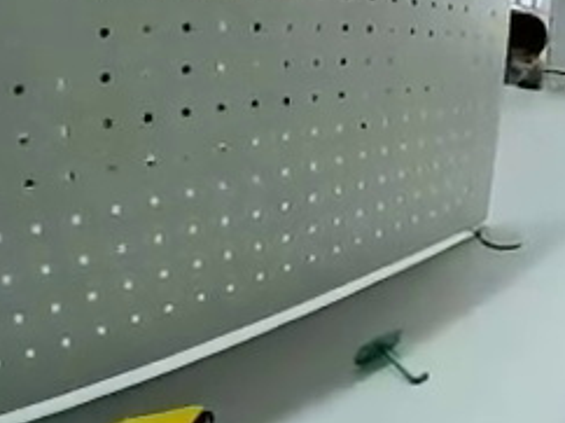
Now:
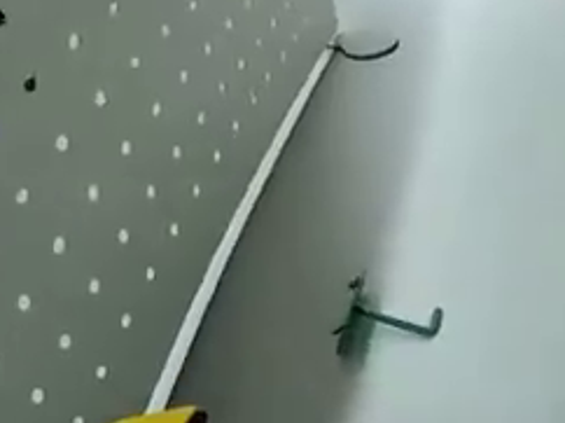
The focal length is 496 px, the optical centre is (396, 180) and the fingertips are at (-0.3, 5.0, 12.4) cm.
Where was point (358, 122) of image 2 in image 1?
[456, 277]
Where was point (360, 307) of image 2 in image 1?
[386, 350]
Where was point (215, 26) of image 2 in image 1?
[379, 174]
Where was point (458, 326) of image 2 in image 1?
[441, 386]
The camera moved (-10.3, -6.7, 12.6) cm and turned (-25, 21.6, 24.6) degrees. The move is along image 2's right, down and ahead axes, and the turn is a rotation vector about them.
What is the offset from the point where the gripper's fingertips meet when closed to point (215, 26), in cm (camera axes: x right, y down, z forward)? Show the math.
Same point in image 1: (379, 174)
Lens distortion: too large to triangulate
Depth by eye ≈ 24.1 cm
Right of the camera ≈ -9.6 cm
Down from the camera ≈ -8.1 cm
Offset = (right, down, depth) − fingertips = (-9.6, -8.1, 24.1) − (-0.3, 5.0, 12.4) = (-9.3, -13.1, 11.7) cm
Between the fingers? no
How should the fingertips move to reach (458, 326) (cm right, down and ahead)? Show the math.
Same point in image 1: (441, 386)
Lens distortion: large, but it has little effect on this depth
Corrected for the turn = (441, 386) rotated by (25, -21.6, -24.6) degrees = (290, 169)
Parallax in x = 290 − 458 = -168 px
Pixels from centre = 290 − 396 = -106 px
Depth = (focal length × move right − pixels from centre × move ahead) / parallax = (496 × (-10.3) − (-106) × 12.6) / (-168) = (-5108.8 − (-1335.6)) / (-168) = -3773.2 / (-168) = 22.5 cm
Right of the camera ≈ 2.9 cm
Down from the camera ≈ 6.8 cm
Offset = (right, down, depth) − fingertips = (2.9, 6.8, 22.5) − (-0.3, 5.0, 12.4) = (3.2, 1.8, 10.1) cm
Between the fingers? no
